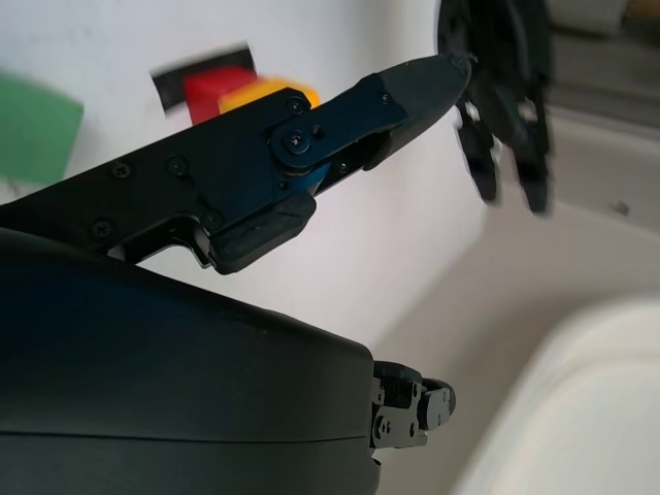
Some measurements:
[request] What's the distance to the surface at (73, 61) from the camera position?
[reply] roughly 238 millimeters
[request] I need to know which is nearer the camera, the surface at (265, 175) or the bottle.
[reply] not found
